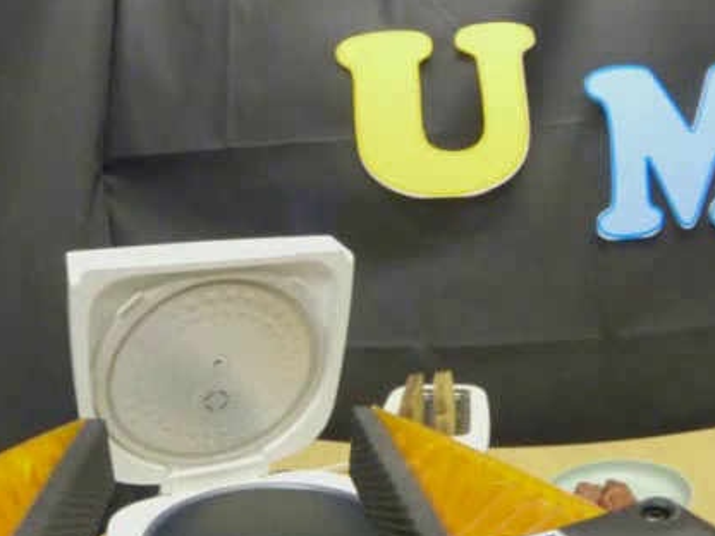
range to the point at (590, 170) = 872 millimeters
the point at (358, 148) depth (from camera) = 954 millimeters
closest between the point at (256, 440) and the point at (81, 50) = The point at (256, 440)
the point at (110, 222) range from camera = 1125 millimeters
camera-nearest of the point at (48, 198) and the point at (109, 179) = The point at (48, 198)
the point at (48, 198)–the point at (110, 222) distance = 181 millimeters
